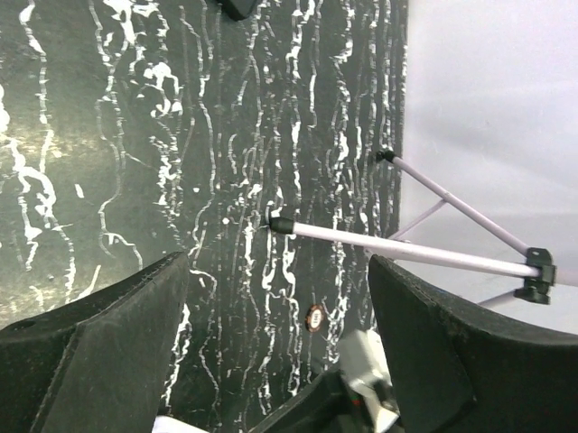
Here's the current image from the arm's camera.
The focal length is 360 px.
### Is the spot at pixel (162, 16) less than 40 cm away from where the picture was taken?
yes

### Which has the larger depth value, the spot at pixel (271, 382) or the spot at pixel (216, 306)?
the spot at pixel (271, 382)

### Checking: how far is the spot at pixel (183, 246) from my camera right now? Round it.
32 cm

